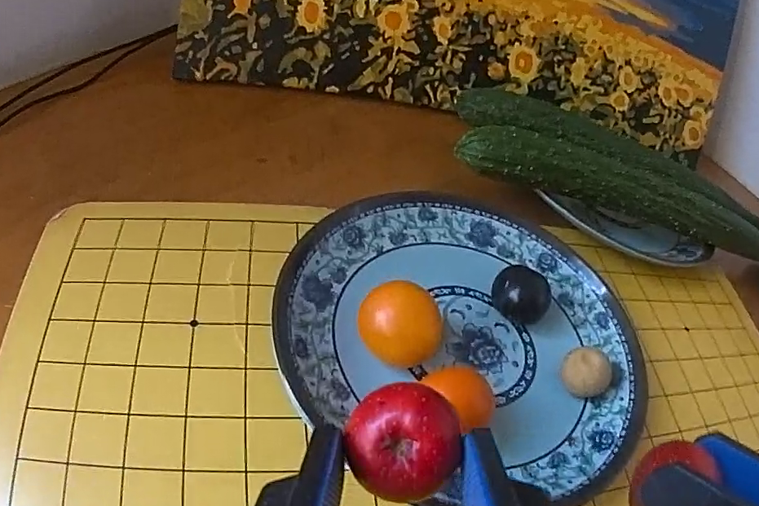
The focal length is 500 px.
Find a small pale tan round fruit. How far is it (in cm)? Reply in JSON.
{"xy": [588, 371], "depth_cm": 20.8}
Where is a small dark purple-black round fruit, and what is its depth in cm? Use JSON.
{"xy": [520, 294], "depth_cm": 22.6}
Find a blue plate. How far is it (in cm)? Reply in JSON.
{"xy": [565, 445], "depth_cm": 20.0}
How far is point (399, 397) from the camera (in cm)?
11.7
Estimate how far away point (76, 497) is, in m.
0.14
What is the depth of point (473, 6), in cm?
33.3
